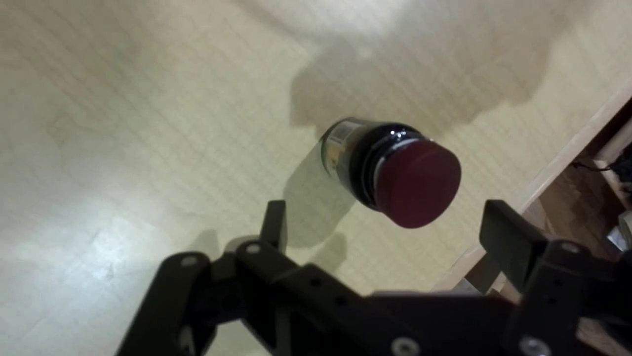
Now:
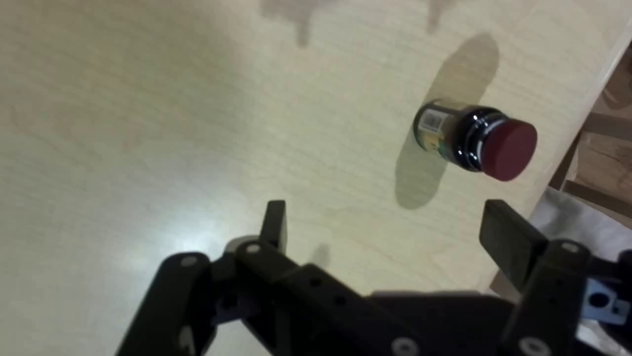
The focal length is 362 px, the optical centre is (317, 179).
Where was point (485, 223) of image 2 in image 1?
on the gripper
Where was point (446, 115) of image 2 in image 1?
[358, 126]
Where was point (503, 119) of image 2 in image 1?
[419, 139]
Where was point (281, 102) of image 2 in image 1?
[155, 38]
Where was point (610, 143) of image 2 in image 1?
hidden
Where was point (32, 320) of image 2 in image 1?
out of view
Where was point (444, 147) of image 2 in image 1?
[342, 163]
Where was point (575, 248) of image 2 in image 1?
on the gripper
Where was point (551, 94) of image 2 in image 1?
[494, 164]
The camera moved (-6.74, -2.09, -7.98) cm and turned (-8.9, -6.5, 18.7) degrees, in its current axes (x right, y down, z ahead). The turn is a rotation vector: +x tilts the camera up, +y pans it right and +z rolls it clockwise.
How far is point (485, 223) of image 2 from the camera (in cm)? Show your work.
Match in image 1: it moves with the camera, so can't triangulate
Depth by eye ≈ 15.9 cm
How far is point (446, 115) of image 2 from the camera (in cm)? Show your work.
Match in image 1: (358, 126)
Lens distortion: small
Without the rotation = (358, 126) rotated by (8.9, 6.5, -18.7) degrees = (372, 48)
Parallax in x = 372 - 446 = -74 px
Pixels from centre = 372 - 317 = 55 px
Depth = (focal length * move right - pixels from centre * move ahead) / parallax = (362 * (-6.74) - 55 * (-7.98)) / (-74) = (-2439.88 - (-438.9)) / (-74) = -2000.98 / (-74) = 27.0 cm
